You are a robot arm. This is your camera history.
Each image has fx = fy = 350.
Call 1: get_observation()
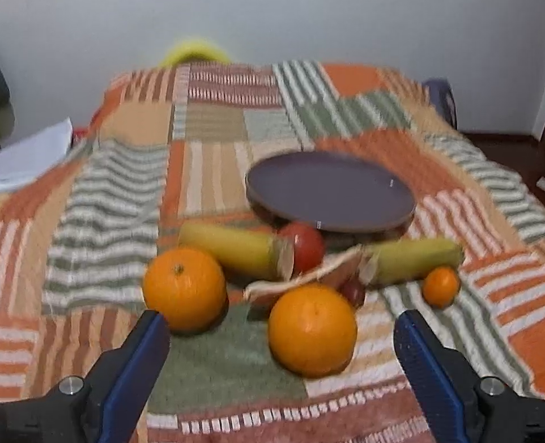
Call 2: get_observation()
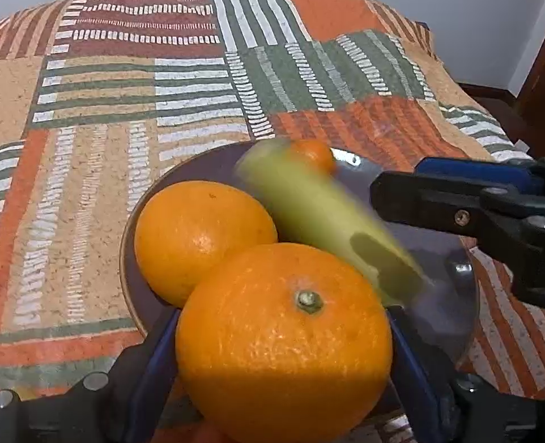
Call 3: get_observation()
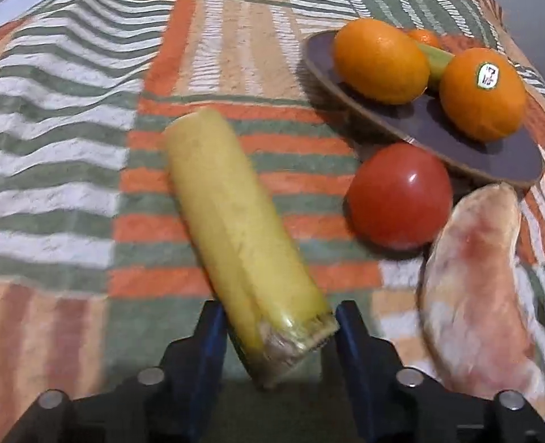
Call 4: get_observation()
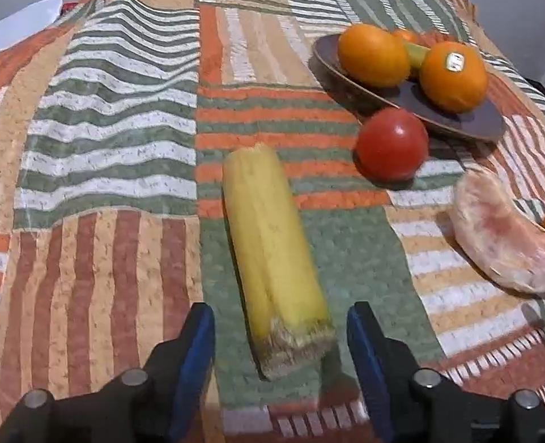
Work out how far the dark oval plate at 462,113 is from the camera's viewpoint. Approximately 264 mm
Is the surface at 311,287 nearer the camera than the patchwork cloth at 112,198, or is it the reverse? The surface at 311,287
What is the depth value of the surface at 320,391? Approximately 130 mm
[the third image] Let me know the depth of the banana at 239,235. Approximately 114 mm
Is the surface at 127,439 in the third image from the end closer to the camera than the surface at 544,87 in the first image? Yes
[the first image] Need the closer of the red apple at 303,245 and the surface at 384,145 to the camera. The red apple at 303,245
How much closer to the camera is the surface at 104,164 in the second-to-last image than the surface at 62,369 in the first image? 67 mm
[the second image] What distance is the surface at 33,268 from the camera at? Approximately 161 mm
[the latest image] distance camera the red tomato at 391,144 Approximately 198 mm
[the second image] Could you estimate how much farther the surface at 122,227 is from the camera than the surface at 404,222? Approximately 83 mm
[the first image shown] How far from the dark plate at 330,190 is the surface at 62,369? Approximately 337 mm
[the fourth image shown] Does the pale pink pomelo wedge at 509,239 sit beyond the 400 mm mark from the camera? No
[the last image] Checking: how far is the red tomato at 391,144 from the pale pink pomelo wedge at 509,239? Approximately 92 mm
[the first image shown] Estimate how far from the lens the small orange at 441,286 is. Approximately 273 mm
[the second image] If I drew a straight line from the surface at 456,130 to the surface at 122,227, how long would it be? Approximately 320 mm
